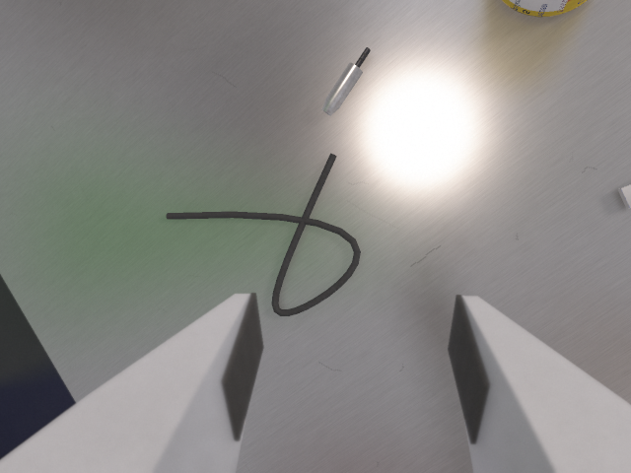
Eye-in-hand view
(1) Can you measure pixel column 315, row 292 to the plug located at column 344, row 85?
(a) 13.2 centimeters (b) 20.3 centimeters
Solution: a
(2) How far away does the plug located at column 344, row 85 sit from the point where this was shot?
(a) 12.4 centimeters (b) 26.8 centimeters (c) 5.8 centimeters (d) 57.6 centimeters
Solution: b
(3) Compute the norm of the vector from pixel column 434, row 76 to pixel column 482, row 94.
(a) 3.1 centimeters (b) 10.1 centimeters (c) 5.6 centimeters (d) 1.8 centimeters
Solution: a
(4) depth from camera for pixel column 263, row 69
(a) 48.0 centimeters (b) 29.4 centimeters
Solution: b
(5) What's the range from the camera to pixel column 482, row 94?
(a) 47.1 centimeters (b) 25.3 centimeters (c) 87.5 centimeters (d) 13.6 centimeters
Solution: b
